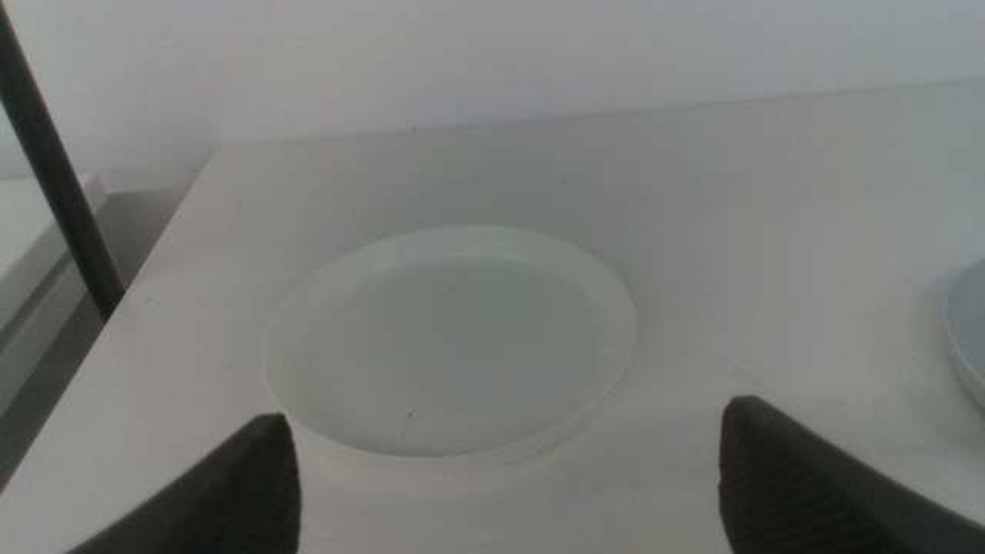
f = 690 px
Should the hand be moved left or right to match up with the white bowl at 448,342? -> Left.
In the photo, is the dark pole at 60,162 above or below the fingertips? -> Above.
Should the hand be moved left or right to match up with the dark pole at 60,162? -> Left.
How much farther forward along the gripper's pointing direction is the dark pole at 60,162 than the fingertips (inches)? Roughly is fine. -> Approx. 11 inches.
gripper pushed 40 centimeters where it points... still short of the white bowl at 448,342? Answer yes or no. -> No.
